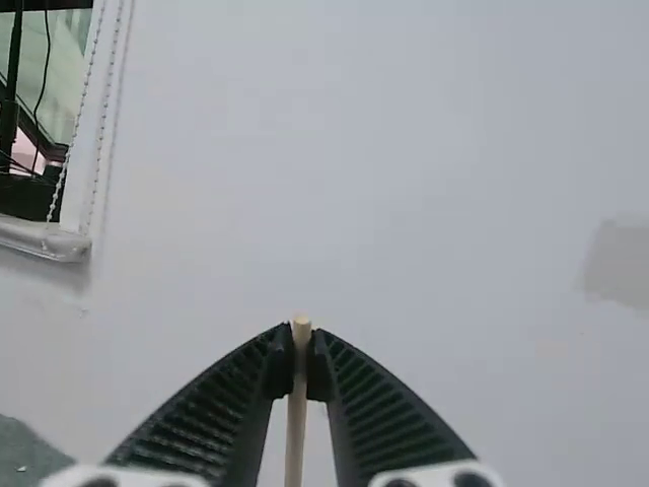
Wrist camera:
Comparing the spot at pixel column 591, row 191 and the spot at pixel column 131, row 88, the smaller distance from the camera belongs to the spot at pixel column 591, row 191.
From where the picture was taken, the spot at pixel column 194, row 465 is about 3.0 inches away.
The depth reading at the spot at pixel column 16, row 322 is 23.4 inches.
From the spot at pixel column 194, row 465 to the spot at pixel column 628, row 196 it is 13.5 inches.
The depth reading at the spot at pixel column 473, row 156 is 14.5 inches.
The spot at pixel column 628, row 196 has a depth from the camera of 12.7 inches.
